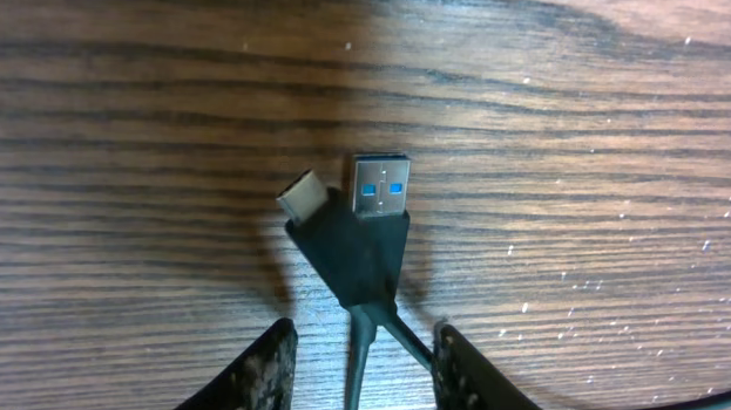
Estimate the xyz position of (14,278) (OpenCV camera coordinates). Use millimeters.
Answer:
(-81, 17, 88)

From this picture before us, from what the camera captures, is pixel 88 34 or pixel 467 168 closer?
pixel 88 34

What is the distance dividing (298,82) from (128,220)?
49 millimetres

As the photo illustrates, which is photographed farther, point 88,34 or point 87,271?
point 87,271

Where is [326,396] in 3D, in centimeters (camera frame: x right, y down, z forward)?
(-1.2, 6.1, 12.0)

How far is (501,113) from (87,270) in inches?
4.00

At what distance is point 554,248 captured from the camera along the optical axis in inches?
3.99

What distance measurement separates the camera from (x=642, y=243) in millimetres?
104

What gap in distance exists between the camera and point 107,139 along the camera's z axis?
7.6cm

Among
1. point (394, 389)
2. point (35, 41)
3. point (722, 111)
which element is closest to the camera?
point (35, 41)

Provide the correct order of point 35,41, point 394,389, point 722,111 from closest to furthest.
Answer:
point 35,41, point 722,111, point 394,389

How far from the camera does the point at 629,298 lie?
0.11 meters

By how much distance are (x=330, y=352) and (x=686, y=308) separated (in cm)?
11.3

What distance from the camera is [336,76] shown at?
7.5 centimetres

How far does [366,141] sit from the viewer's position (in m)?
0.08

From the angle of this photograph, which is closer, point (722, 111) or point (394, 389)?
point (722, 111)

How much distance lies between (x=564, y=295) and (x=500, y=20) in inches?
3.12

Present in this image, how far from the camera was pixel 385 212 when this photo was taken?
8.9cm

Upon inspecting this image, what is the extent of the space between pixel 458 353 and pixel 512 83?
0.184 feet

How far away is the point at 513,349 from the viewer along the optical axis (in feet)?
0.39

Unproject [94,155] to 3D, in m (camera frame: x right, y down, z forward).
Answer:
(-0.055, -0.010, 0.077)

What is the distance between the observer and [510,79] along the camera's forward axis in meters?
0.08
